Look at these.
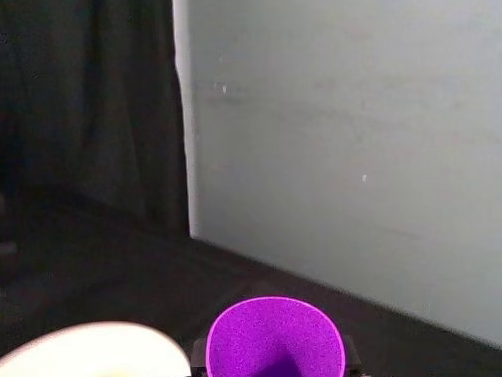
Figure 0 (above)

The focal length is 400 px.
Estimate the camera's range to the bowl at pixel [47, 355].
The bowl at pixel [47, 355] sits about 260 millimeters away.

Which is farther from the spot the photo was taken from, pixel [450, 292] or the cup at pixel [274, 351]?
Looks like pixel [450, 292].

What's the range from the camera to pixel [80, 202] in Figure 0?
Approximately 714 millimeters.

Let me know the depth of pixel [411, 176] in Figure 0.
Roughly 654 millimeters.

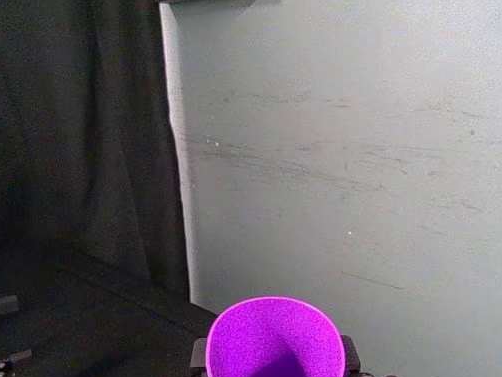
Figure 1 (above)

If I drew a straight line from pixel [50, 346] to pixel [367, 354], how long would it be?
Around 598 millimeters, point to point.

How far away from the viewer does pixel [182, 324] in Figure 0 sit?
The camera is 393 millimeters from pixel [182, 324] in Figure 0.

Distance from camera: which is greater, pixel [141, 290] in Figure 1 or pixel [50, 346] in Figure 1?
That would be pixel [141, 290] in Figure 1.

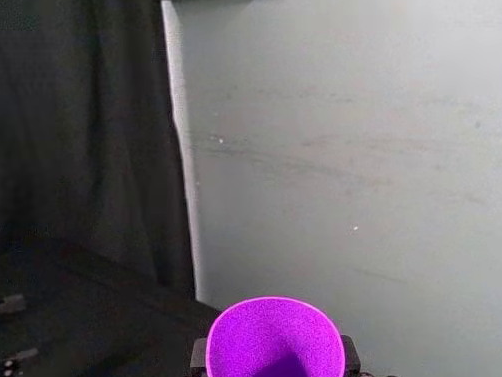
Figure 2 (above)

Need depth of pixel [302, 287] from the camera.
Its depth is about 861 millimeters.

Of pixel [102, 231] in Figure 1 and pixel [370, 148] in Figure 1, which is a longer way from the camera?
Pixel [102, 231] in Figure 1 is farther.

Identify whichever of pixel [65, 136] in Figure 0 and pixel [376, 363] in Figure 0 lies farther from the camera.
Looks like pixel [65, 136] in Figure 0.

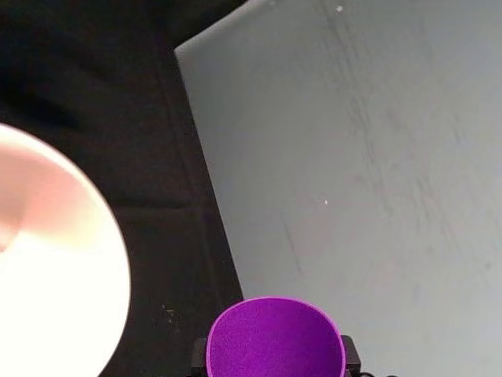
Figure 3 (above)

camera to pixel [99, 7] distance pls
411 millimeters.

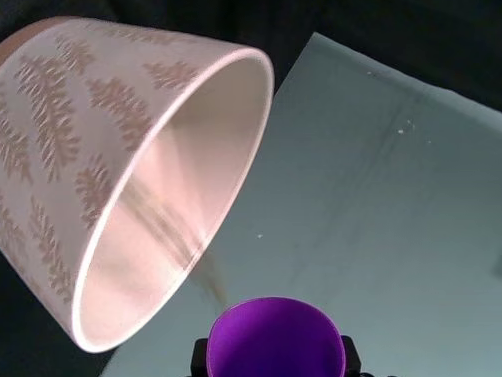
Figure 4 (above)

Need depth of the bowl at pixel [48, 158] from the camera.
That's 116 millimeters.

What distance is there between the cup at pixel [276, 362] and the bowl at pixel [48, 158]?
Roughly 120 millimeters.

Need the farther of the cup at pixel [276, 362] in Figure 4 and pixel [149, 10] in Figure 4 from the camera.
Pixel [149, 10] in Figure 4 is further away.

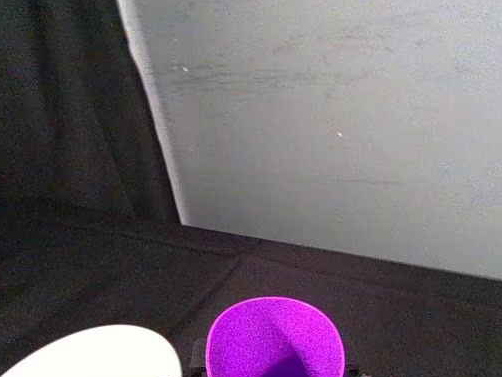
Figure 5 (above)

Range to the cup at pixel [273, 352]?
Its depth is about 165 millimeters.

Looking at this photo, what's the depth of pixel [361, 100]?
654 millimeters, roughly.

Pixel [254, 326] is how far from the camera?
That's 161 millimeters.

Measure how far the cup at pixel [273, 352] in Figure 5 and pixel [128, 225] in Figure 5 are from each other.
Just about 476 millimeters.

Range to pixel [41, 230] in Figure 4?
117 millimeters from the camera.

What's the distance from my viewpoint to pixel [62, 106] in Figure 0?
786 millimeters or so.

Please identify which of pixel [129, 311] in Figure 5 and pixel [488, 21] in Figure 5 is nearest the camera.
Pixel [129, 311] in Figure 5, by the look of it.

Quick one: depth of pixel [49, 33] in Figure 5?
754 millimeters, roughly.

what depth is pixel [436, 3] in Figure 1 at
It's roughly 563 millimeters from the lens.

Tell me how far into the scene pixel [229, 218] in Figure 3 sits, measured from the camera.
Close to 801 millimeters.

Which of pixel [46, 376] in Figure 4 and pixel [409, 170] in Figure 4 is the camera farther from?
Pixel [409, 170] in Figure 4 is further.

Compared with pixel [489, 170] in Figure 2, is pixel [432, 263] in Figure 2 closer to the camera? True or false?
False.

